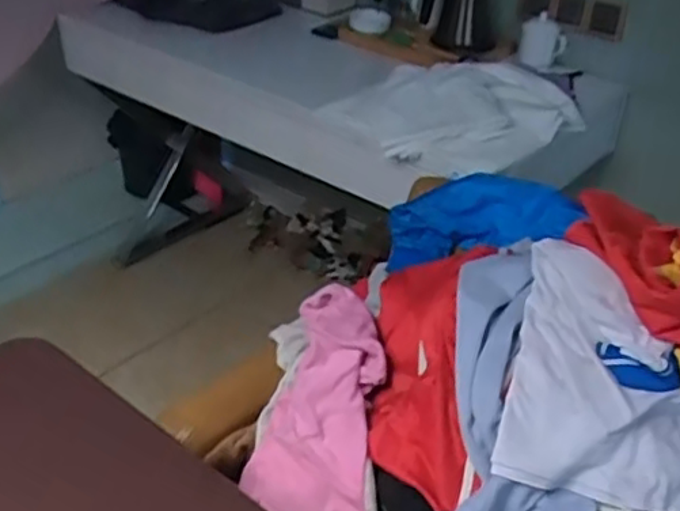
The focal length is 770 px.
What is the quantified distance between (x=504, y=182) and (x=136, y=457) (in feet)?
2.052

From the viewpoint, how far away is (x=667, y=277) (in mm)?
890

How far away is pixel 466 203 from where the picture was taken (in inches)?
44.65

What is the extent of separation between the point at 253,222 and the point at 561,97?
3.917 feet

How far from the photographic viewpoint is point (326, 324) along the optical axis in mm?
1018

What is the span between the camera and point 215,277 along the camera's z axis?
2200mm

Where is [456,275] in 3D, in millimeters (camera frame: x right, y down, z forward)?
(153, 26, 1003)

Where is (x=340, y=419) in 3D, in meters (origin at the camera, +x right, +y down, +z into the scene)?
(0.000, 0.205, 0.959)

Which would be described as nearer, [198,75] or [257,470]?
[257,470]

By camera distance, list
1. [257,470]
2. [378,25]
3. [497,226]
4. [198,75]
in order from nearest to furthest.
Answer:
[257,470] → [497,226] → [198,75] → [378,25]

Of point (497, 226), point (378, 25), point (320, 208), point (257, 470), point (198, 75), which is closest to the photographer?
point (257, 470)

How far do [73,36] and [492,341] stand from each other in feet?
4.595

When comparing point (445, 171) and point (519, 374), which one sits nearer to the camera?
point (519, 374)

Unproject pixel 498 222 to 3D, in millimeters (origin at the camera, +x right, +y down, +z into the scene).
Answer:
(229, -48, 1104)

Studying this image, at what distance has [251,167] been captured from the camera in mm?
2490

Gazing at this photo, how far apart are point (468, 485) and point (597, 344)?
22.2cm

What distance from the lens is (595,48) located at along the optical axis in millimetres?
1670

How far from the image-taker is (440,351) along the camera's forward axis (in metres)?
0.939

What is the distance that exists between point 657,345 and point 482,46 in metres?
1.017

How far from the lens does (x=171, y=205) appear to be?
103.22 inches

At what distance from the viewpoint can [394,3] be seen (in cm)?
191.2

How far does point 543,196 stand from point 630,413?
13.30 inches
